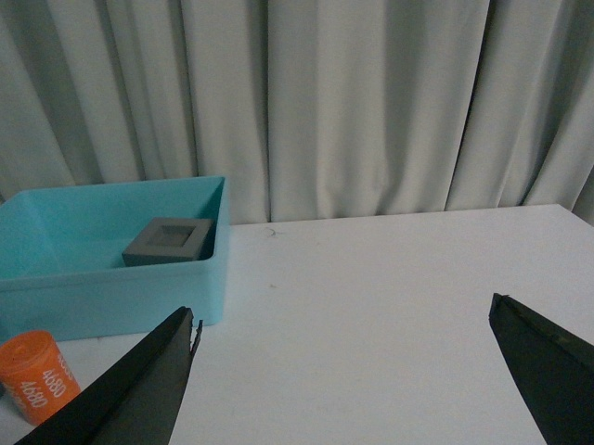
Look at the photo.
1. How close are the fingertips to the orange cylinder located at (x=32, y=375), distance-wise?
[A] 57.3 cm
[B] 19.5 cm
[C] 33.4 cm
[C] 33.4 cm
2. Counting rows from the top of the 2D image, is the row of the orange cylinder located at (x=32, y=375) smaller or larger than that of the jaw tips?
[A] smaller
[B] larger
[B] larger
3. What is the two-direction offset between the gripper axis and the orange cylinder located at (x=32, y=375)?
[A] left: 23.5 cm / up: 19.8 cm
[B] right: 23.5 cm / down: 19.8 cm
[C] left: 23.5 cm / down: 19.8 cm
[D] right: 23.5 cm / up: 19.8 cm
[C] left: 23.5 cm / down: 19.8 cm
